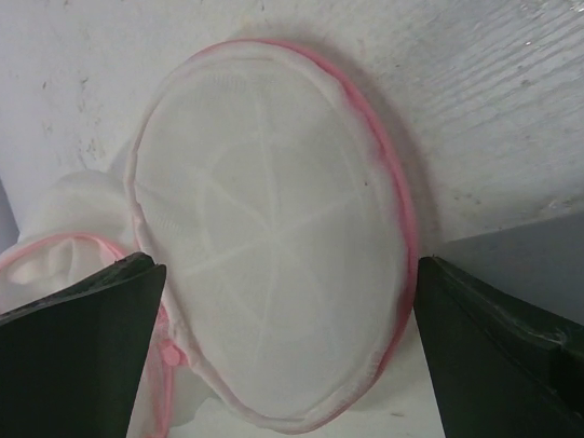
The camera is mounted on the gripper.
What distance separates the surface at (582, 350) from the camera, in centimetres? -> 7.1
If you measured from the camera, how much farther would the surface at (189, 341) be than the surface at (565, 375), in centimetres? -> 16.9
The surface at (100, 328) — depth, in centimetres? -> 10.4
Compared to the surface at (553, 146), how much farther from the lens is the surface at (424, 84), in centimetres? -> 2.2
